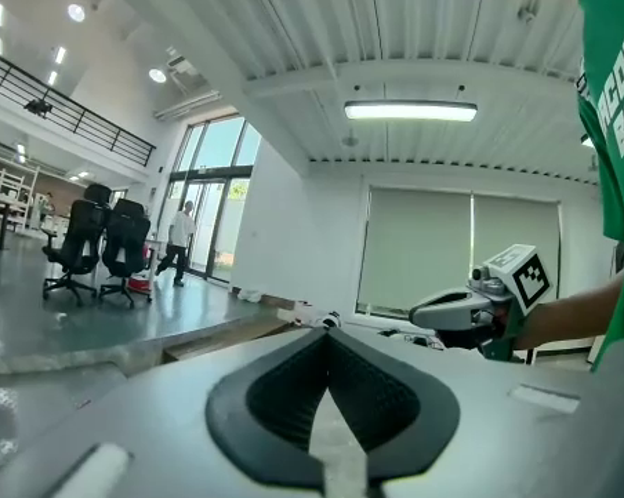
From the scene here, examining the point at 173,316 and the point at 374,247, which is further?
the point at 374,247

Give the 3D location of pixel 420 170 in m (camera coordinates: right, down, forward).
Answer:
(1.782, -1.276, 3.009)

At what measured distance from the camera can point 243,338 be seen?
2.201 m

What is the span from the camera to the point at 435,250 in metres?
3.006

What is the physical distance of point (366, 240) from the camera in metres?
3.377

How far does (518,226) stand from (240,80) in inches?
176.61

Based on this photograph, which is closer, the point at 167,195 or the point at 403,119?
the point at 403,119

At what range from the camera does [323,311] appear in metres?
3.327

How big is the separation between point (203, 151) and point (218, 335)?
5.424 meters

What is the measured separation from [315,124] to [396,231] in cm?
206.5

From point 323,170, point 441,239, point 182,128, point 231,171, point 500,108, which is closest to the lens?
point 500,108

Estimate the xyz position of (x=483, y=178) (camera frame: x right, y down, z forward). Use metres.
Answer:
(2.796, -1.091, 2.641)

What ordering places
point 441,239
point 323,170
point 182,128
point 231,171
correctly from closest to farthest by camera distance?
point 441,239 → point 323,170 → point 231,171 → point 182,128

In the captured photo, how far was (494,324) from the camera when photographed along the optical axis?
211 mm

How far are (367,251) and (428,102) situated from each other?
7.816 ft

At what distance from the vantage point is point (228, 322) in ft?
7.837

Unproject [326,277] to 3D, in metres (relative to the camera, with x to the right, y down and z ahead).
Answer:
(0.236, 0.482, 3.443)

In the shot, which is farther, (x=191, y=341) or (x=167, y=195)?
(x=167, y=195)

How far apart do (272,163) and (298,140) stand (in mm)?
1238

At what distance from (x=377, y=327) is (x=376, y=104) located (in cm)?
295.7

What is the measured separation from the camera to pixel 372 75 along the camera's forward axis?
1398mm

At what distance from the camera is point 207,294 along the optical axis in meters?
3.432

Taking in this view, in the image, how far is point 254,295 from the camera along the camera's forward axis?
12.027 ft
